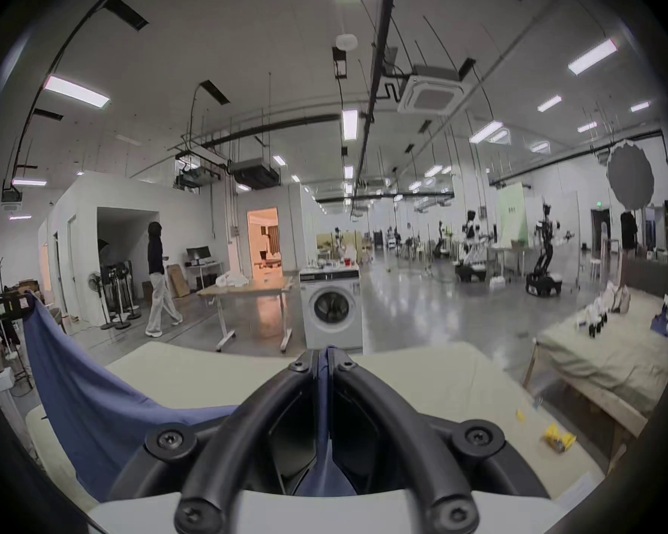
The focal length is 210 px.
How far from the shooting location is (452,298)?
331.7cm

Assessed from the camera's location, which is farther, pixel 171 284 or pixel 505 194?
pixel 171 284

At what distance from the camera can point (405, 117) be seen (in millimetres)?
6101

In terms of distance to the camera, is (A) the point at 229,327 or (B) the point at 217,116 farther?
(B) the point at 217,116

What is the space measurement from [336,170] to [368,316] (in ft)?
24.740

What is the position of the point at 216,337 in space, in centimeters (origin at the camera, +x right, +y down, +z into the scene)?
(-154.2, 95.0, 244.3)

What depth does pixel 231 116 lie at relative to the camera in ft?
16.483

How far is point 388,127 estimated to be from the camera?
270.12 inches

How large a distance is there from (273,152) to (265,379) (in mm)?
9373

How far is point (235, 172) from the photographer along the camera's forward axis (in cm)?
531.6

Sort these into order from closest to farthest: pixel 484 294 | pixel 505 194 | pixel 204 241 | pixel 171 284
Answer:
pixel 484 294 → pixel 505 194 → pixel 171 284 → pixel 204 241

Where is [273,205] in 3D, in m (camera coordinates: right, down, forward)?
(-2.042, -2.088, 6.861)

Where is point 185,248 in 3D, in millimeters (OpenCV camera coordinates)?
(-4364, -501, 5261)

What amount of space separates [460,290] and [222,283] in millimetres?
4023

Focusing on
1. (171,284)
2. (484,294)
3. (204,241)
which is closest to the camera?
(484,294)

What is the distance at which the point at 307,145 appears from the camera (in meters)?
7.886

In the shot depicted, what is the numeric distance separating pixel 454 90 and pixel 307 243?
6128mm

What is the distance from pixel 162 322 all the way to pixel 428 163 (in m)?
10.198

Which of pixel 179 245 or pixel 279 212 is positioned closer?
pixel 179 245

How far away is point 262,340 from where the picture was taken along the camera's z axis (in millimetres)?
2415

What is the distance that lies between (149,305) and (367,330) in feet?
16.882

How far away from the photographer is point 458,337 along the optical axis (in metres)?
2.053

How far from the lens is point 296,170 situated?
28.961 ft
